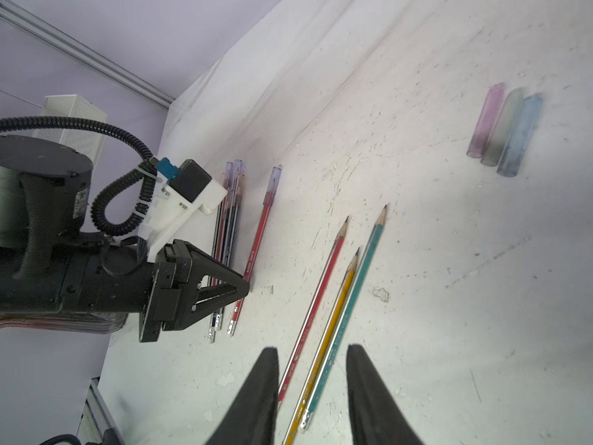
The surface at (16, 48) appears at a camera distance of 57 cm.
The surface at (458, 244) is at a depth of 16 cm.
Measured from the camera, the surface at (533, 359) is 13 cm away.
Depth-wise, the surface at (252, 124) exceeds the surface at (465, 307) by 24 cm.
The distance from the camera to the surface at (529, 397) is 13 cm.
